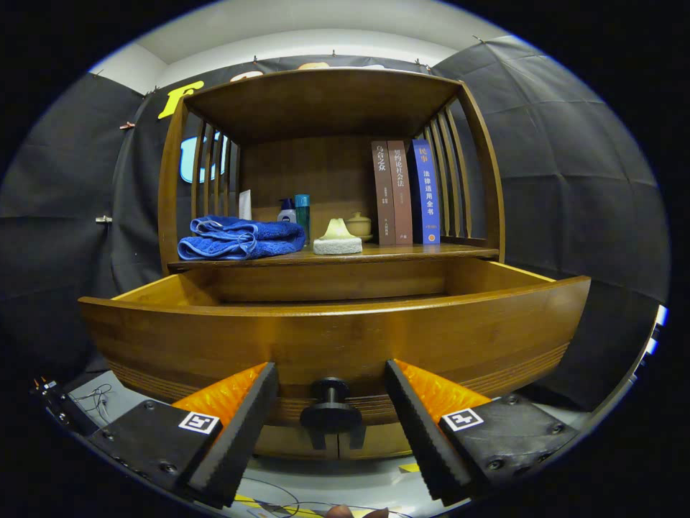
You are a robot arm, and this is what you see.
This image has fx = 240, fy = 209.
How far would I have to move to get from the small lidded jar at pixel (359, 224) to the wooden drawer at pixel (334, 338) in a straight line (cm)? Use a full sentence.
Answer:
The straight-line distance between the small lidded jar at pixel (359, 224) and the wooden drawer at pixel (334, 338) is 44.3 centimetres.
What's the distance to the wooden drawer at pixel (334, 338) from the camera position (cm)? Use a full sentence.
Answer:
From the lens, the wooden drawer at pixel (334, 338) is about 13.5 centimetres away.
How far away from the viewer does the teal container at pixel (302, 208) sit (cm)? Use a full sentence.
Answer:
The camera's distance to the teal container at pixel (302, 208) comes out to 54.9 centimetres.
Need depth of the small lidded jar at pixel (359, 224) from the camera. (Unit: cm) Use a full sentence.
Answer:
In this image, the depth of the small lidded jar at pixel (359, 224) is roughly 55.0 centimetres.
In this picture, how far from the camera is the pale sponge-like block at pixel (338, 245) (cm)? Use a full sentence.
Answer:
The pale sponge-like block at pixel (338, 245) has a depth from the camera of 33.5 centimetres.
